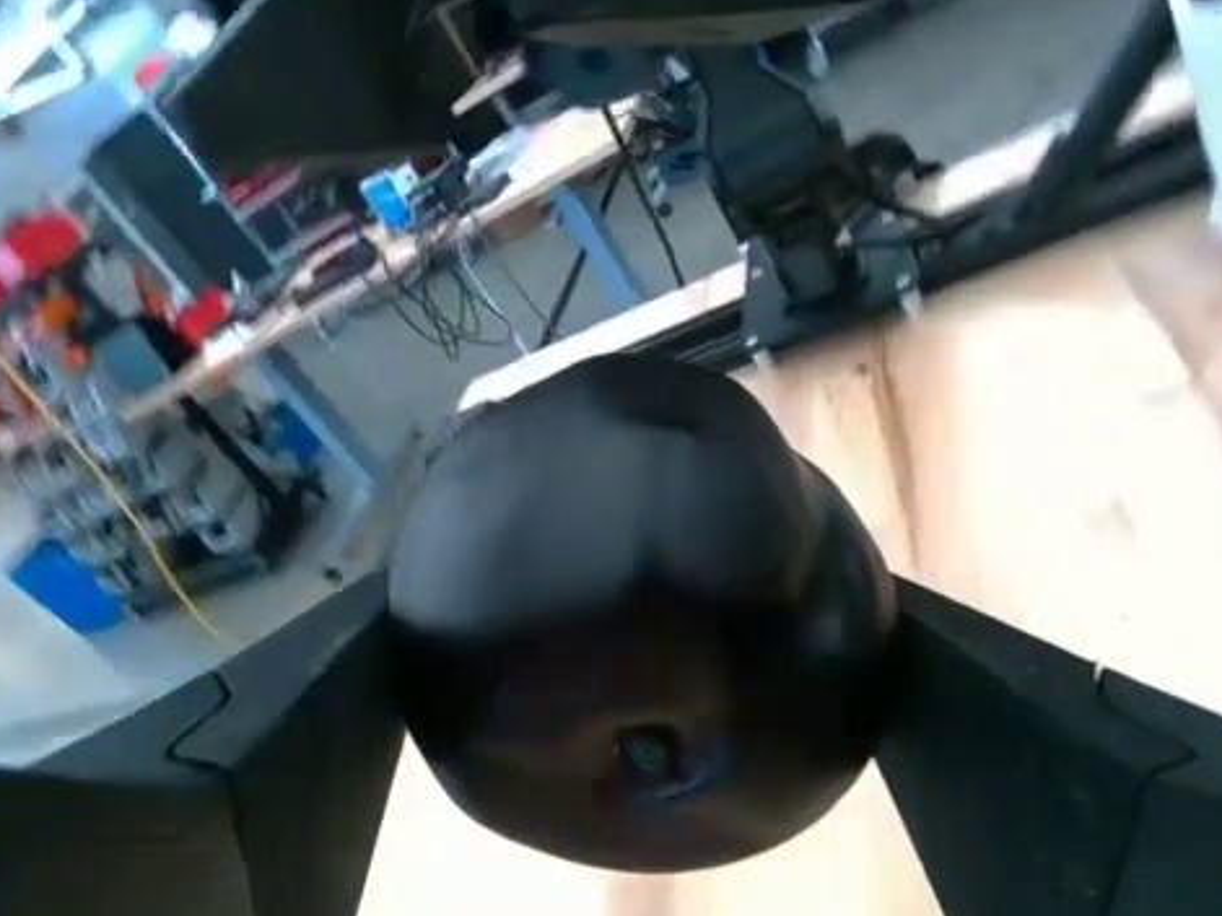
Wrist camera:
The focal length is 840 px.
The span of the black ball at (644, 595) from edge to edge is 55 mm.
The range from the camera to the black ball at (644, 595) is 85 mm.
